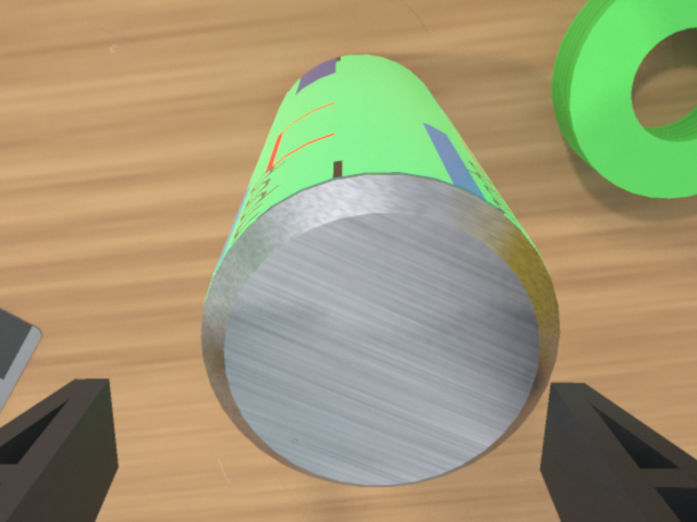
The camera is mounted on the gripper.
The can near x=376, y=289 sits 4 in from the camera.
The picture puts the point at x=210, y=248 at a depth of 9 in.
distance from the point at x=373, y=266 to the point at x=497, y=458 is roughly 8 in
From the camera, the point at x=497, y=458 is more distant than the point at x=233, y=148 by 2 in.
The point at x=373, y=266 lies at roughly 4 in from the camera.
